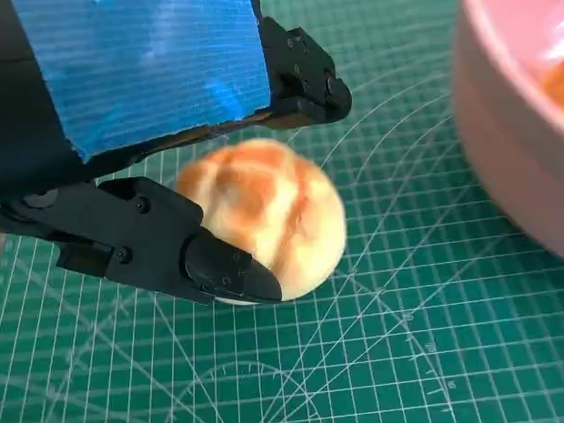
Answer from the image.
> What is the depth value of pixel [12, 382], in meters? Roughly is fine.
0.16 meters.
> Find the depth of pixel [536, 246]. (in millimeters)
171 millimeters.
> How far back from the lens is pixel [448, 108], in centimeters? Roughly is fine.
21 centimeters.
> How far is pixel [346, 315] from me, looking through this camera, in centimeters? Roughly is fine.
16 centimeters.
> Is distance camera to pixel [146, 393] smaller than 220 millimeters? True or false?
True.
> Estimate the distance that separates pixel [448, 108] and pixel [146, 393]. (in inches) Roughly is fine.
9 inches.
